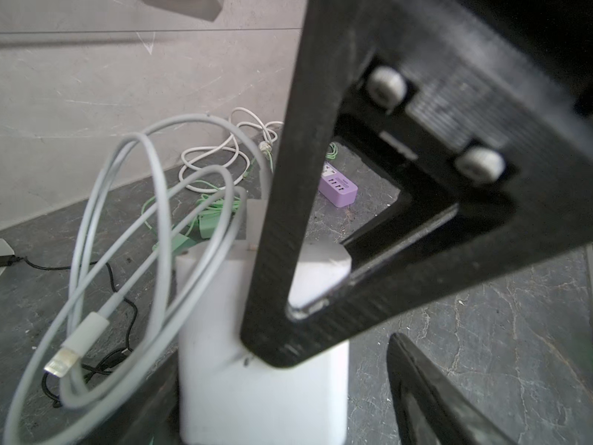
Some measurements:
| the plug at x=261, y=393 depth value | 0.070 meters |
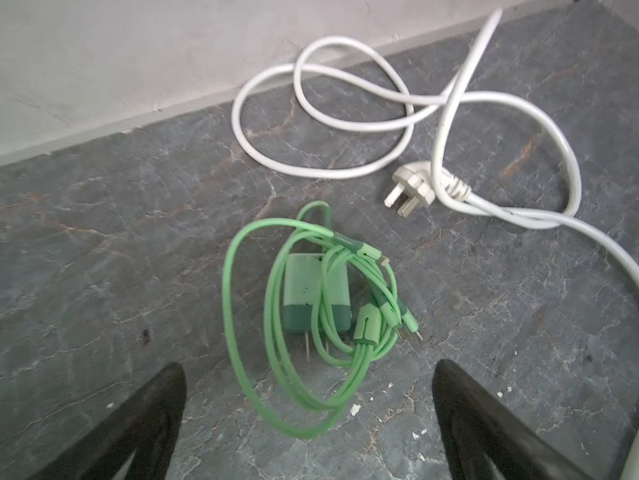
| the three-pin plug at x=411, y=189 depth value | 0.200 meters |
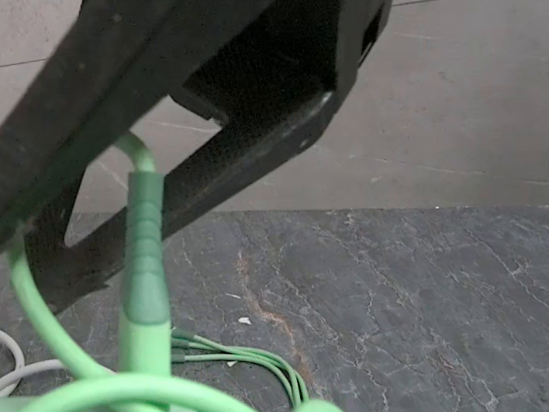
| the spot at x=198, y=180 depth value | 0.114 meters |
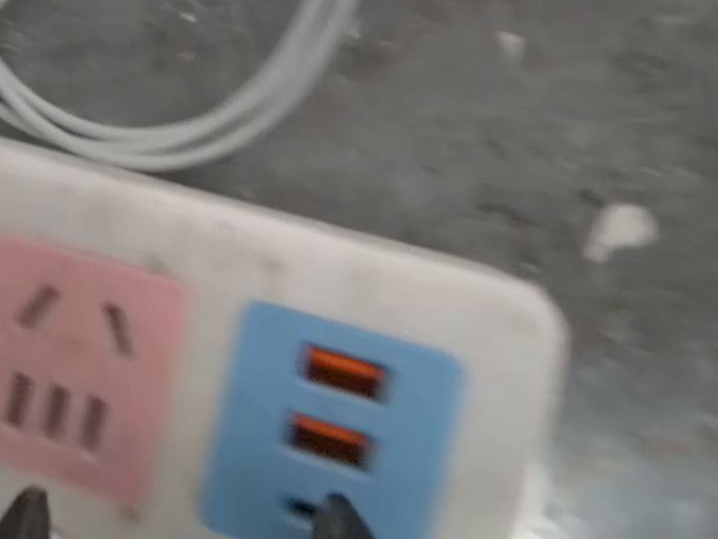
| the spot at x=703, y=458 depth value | 0.148 meters |
